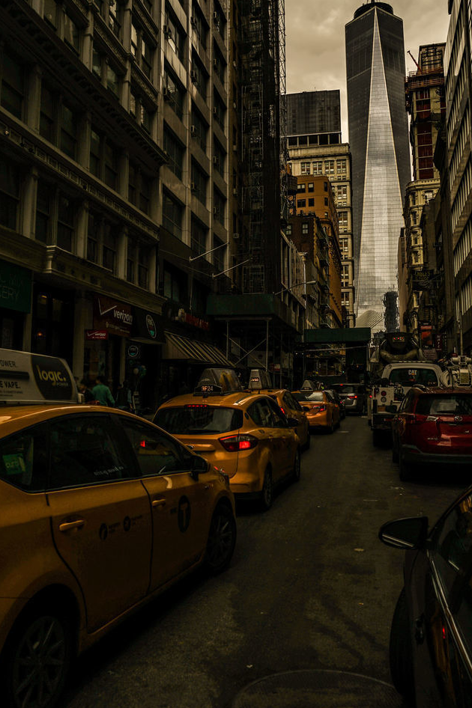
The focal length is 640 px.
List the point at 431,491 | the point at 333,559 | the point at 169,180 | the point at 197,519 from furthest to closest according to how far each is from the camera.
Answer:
the point at 169,180 > the point at 431,491 > the point at 333,559 > the point at 197,519

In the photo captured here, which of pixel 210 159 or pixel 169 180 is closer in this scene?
pixel 169 180

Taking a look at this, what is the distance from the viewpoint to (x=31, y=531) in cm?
341

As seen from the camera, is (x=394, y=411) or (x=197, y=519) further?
(x=394, y=411)

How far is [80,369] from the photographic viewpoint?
70.1 feet

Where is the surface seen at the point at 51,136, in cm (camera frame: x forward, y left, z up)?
(1961, 581, 685)

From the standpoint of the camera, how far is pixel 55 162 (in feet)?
63.0

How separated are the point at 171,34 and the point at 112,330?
728 inches

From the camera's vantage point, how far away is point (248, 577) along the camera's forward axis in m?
6.18

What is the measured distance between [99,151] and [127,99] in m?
3.33

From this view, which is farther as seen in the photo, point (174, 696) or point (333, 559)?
point (333, 559)

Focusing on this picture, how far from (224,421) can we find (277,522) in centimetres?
149

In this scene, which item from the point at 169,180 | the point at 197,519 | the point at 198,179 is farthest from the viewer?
the point at 198,179

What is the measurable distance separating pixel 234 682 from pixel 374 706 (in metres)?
0.84

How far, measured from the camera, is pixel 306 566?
657 centimetres

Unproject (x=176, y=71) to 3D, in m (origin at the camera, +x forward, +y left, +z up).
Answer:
(32.89, 3.14, 14.93)

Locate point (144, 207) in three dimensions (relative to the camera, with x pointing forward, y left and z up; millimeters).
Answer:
(28475, 4109, 6616)

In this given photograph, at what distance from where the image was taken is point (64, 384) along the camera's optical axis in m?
5.16

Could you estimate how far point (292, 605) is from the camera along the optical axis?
17.8ft

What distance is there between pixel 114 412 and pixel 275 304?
33163 mm

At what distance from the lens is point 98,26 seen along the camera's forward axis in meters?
22.3

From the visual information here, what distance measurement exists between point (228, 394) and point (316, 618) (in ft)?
15.7

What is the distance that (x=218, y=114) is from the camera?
42.7 metres
